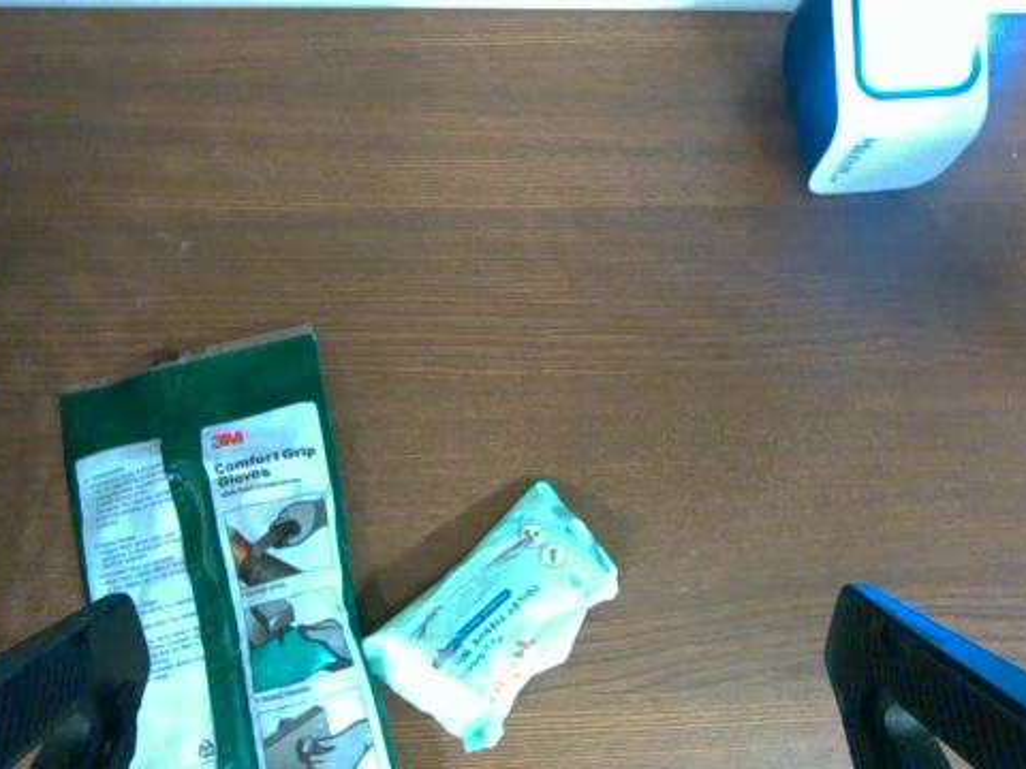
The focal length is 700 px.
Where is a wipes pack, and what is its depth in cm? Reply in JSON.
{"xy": [482, 633], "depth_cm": 31.8}
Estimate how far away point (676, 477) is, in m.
0.38
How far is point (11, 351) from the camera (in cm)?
37.6
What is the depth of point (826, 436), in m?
0.39
